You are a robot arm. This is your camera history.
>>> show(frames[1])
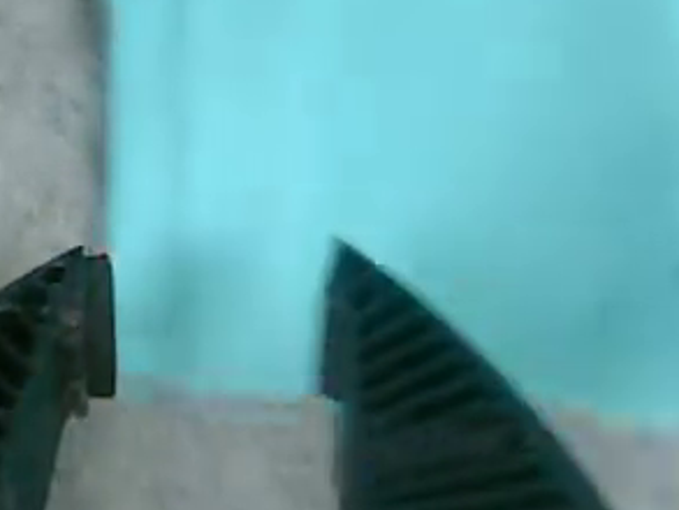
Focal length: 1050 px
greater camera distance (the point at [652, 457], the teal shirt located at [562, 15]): The point at [652, 457]
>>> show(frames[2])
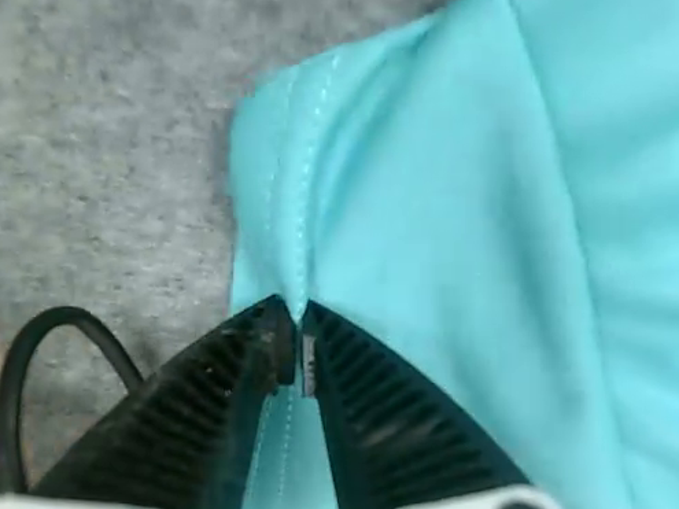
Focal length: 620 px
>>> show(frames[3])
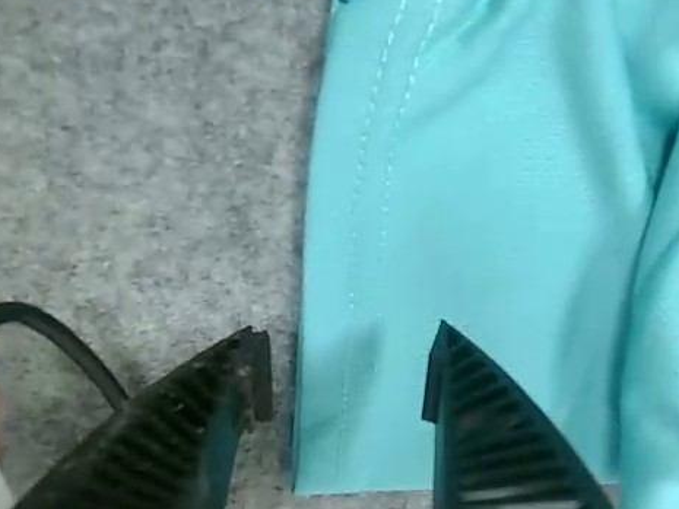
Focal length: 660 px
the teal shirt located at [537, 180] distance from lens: 13.0 cm
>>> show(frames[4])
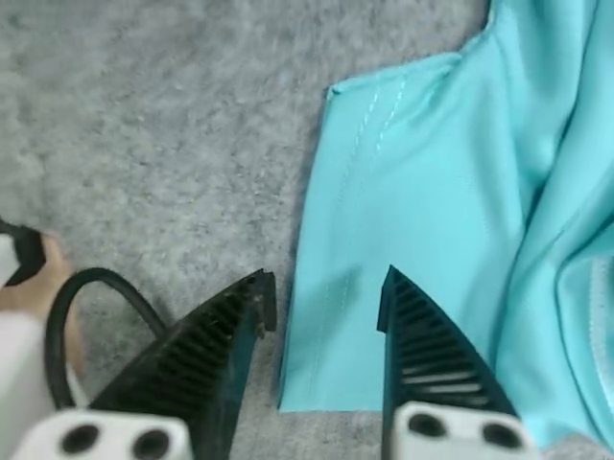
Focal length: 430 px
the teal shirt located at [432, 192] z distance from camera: 12.5 cm
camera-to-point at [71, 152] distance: 10.9 cm
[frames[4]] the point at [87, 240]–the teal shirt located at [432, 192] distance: 9.6 cm
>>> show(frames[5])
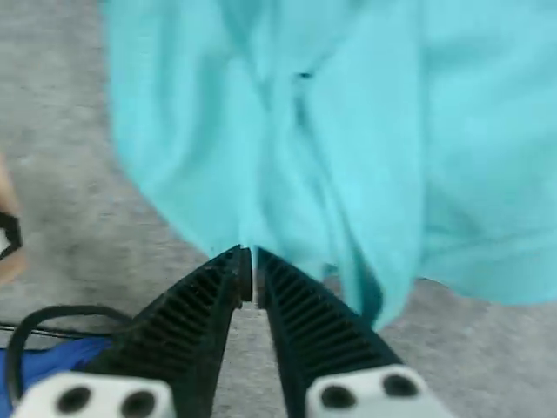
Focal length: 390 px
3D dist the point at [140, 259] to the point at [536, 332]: 20.4 cm
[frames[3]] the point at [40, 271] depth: 12.4 cm
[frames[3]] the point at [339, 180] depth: 12.3 cm
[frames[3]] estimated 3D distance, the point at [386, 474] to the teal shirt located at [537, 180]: 7.6 cm
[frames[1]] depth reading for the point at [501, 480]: 9.9 cm
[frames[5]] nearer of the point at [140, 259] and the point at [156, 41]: The point at [156, 41]
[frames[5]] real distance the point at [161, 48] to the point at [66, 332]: 16.2 cm
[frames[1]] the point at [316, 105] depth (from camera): 15.1 cm
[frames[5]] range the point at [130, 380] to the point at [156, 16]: 12.1 cm
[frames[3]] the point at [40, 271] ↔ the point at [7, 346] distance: 1.8 cm
